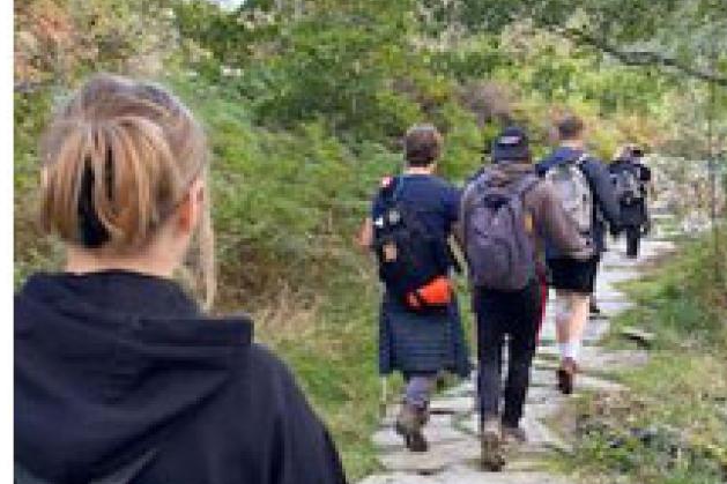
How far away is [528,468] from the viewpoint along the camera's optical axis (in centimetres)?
418

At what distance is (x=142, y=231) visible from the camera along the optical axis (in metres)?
1.07

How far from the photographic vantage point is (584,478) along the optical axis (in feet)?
13.4

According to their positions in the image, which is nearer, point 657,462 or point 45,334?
point 45,334

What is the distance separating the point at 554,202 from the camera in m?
3.95

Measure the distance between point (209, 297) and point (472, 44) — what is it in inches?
189

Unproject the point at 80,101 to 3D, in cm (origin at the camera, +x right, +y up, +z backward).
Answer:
(-26, 13, -110)

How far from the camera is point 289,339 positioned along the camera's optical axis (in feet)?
18.2

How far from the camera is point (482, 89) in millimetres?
6187

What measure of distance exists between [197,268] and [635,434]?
3496mm

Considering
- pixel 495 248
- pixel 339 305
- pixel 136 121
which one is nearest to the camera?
pixel 136 121

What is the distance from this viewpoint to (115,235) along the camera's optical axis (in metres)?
1.07

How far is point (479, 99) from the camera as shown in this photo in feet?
20.1

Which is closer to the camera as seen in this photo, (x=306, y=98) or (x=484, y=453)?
(x=484, y=453)

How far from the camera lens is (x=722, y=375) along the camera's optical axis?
5.87 m

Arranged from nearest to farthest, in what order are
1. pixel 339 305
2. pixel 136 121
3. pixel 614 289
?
pixel 136 121 < pixel 339 305 < pixel 614 289

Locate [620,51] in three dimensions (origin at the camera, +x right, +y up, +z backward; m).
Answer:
(1.35, 1.00, -6.09)

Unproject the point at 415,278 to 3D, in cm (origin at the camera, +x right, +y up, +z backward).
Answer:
(18, -13, -399)

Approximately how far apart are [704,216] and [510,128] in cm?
418

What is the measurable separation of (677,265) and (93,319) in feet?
23.8

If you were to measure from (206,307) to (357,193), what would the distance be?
4.74 meters

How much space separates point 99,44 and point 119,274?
11.6 feet

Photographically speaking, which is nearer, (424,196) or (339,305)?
(424,196)
